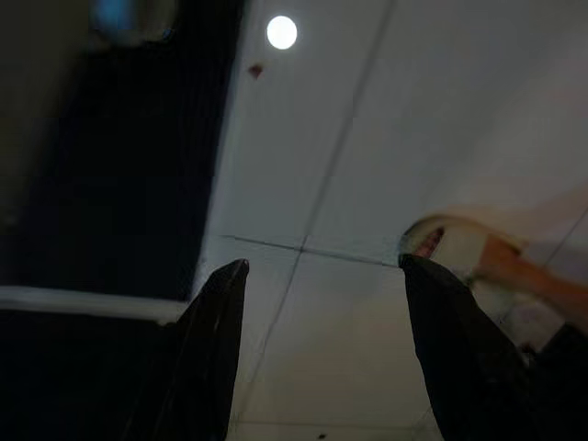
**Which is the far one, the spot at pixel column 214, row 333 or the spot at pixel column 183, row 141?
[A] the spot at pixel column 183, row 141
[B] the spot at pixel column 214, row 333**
A

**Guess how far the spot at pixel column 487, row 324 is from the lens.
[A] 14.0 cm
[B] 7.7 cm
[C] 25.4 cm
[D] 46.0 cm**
B

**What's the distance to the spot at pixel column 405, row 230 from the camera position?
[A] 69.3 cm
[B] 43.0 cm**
A

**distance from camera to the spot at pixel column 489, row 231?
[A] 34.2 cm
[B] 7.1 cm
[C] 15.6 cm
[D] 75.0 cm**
D

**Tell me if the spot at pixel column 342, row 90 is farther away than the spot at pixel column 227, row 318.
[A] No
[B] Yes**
B

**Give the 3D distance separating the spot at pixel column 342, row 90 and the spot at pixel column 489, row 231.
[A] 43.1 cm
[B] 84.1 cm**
A

